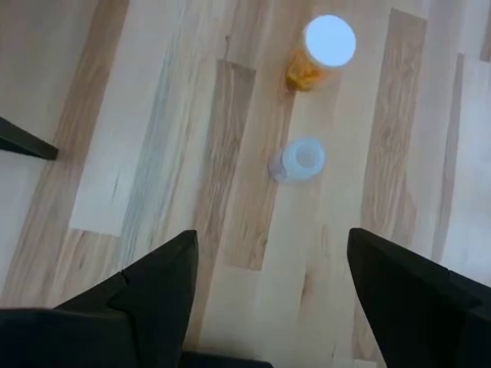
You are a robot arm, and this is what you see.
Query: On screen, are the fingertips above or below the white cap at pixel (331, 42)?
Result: below
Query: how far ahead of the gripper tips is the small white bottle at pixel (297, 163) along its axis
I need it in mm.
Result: 159
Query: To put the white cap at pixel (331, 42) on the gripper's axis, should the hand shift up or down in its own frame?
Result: up
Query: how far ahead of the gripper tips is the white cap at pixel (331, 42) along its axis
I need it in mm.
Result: 201
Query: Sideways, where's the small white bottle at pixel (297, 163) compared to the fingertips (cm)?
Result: right: 3.3
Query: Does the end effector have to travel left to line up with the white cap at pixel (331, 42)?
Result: no
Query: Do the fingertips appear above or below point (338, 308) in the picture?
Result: above
